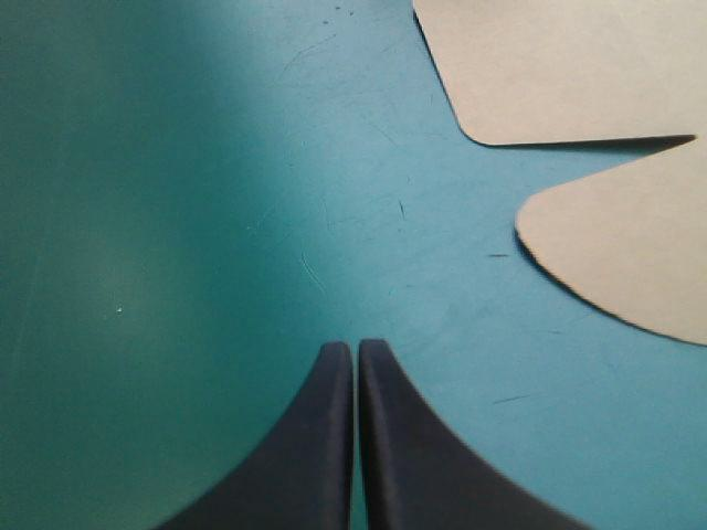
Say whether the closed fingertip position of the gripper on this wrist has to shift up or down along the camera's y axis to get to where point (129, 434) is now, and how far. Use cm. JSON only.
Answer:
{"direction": "down", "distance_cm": 5.2}

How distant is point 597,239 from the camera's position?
0.243m

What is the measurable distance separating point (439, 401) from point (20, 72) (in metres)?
0.321

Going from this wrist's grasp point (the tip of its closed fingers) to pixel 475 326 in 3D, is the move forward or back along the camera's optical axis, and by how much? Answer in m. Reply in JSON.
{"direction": "forward", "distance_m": 0.112}

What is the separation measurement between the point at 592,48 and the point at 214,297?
0.234 m

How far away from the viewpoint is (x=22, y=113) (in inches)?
12.96

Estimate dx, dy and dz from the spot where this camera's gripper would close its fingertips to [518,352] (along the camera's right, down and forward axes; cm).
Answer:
(6.8, 1.6, 10.5)

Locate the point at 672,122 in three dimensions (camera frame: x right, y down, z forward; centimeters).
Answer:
(15.5, -5.6, 26.5)

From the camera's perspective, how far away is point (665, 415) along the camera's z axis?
0.208 metres

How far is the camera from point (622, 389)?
21.4cm

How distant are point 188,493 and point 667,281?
214mm

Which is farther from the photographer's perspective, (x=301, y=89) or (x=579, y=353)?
(x=301, y=89)

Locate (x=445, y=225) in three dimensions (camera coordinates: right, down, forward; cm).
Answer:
(4.5, -0.6, 25.6)

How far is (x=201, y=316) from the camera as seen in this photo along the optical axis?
0.252m

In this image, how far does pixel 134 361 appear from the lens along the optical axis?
24.7 cm

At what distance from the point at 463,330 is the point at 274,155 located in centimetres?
13.4

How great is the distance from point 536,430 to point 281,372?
10.5cm

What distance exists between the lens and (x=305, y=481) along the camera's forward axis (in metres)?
0.068

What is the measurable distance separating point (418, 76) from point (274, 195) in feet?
0.341

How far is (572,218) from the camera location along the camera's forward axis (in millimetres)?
249

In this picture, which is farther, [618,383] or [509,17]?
[509,17]

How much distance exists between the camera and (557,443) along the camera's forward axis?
0.684ft

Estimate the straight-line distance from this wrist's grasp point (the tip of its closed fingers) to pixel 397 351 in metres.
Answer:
0.115

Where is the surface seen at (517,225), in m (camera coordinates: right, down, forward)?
(0.077, -0.006, 0.251)
